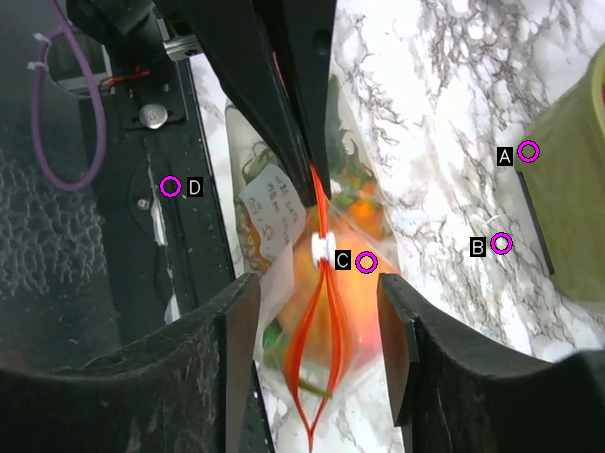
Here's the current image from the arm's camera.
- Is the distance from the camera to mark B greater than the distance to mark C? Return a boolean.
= True
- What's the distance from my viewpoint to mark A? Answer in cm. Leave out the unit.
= 43.0
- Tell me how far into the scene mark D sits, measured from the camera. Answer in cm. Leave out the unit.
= 46.5
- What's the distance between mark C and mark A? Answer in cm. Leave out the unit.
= 33.5
